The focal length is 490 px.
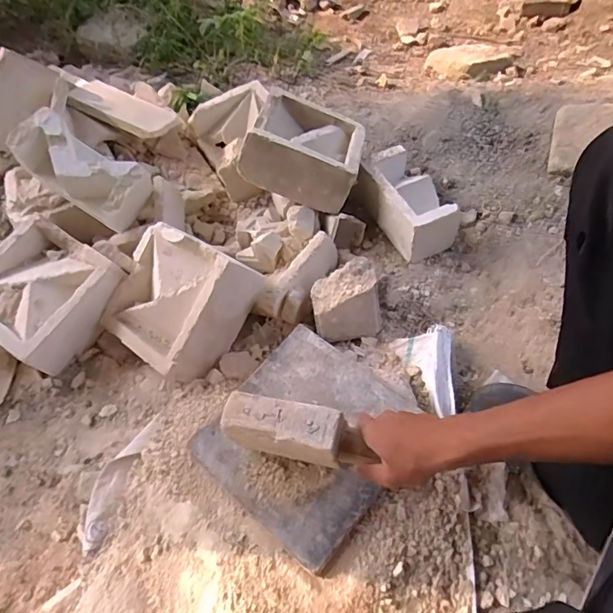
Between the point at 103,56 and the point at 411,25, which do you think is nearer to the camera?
the point at 103,56

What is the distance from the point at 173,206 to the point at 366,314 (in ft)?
1.440

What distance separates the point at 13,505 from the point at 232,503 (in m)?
0.342

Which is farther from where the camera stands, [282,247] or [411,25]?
[411,25]

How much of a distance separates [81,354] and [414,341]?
0.562 meters

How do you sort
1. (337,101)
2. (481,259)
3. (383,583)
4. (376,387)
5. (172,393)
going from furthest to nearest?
(337,101) → (481,259) → (172,393) → (376,387) → (383,583)

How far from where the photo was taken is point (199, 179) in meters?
1.058

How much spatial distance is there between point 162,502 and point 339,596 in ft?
0.845

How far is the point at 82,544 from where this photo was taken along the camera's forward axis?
670mm

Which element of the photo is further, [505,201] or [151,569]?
[505,201]

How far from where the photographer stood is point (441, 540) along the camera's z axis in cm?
60.7

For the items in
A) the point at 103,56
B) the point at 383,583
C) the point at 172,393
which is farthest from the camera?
the point at 103,56

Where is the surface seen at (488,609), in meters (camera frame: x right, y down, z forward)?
(0.223, 0.370, 0.580)

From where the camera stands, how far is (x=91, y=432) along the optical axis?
30.67 inches

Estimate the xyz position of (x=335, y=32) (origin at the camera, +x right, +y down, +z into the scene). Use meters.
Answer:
(0.114, -1.022, 1.810)

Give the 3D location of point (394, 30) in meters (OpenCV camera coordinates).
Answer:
(0.326, -1.008, 1.753)

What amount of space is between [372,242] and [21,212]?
0.642 m

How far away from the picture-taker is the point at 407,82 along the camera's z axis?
1.418 m

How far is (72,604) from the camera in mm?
638

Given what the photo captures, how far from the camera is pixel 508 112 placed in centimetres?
111.2

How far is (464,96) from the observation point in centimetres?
114.3

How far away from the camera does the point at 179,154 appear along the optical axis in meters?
1.083

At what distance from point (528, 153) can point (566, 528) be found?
72.9cm
